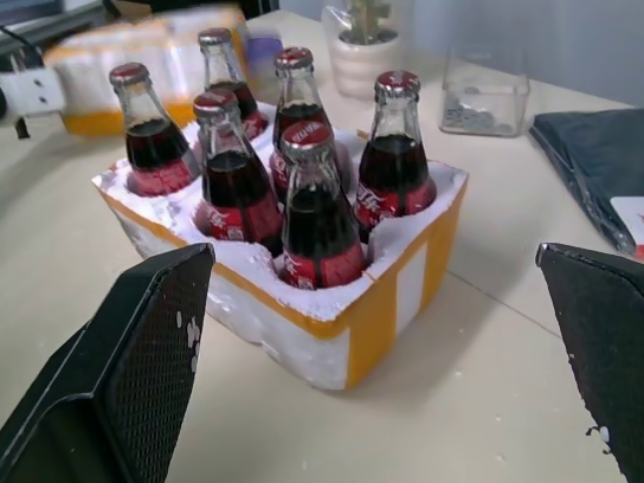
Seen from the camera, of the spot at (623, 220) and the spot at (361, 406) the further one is the spot at (623, 220).
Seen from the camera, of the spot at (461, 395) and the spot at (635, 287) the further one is the spot at (461, 395).
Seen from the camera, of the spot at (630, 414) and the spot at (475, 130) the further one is the spot at (475, 130).
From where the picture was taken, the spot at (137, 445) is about 6.4 centimetres away.
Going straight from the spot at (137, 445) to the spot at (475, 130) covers 55.8 centimetres.
